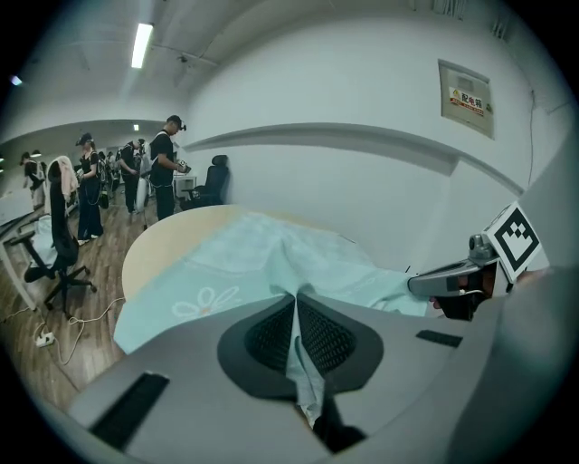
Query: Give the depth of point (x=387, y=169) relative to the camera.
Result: approx. 83.1 cm
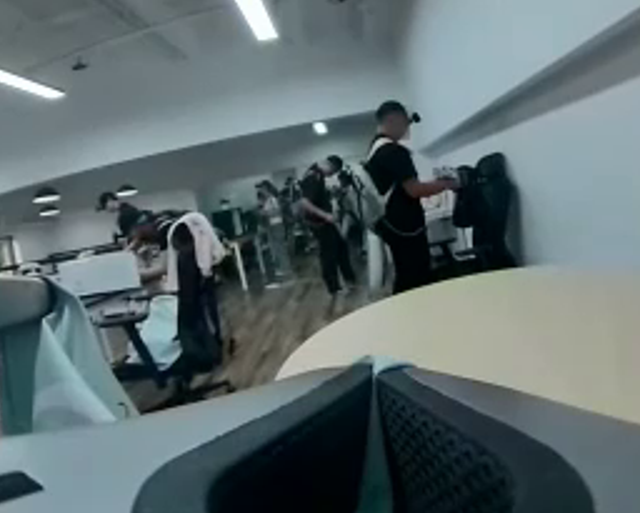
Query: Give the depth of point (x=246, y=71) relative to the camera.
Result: approx. 444.6 cm
